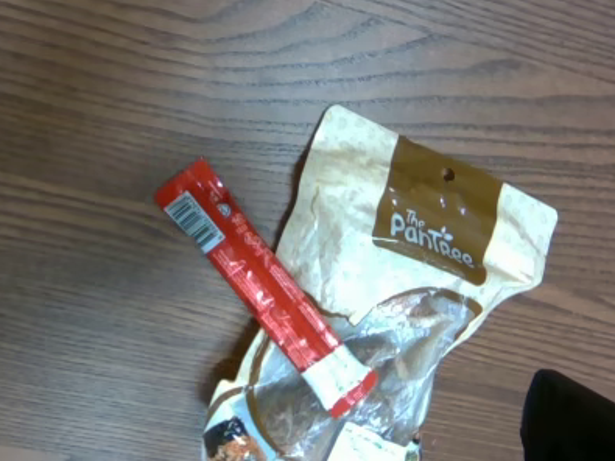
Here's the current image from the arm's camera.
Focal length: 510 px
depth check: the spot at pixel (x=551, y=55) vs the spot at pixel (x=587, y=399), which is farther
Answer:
The spot at pixel (x=551, y=55)
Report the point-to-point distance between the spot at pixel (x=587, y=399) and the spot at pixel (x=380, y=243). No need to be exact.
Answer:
19 cm
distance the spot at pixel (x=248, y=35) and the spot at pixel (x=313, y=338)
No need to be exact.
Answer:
16 cm
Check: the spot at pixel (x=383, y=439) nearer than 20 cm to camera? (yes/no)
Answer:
No
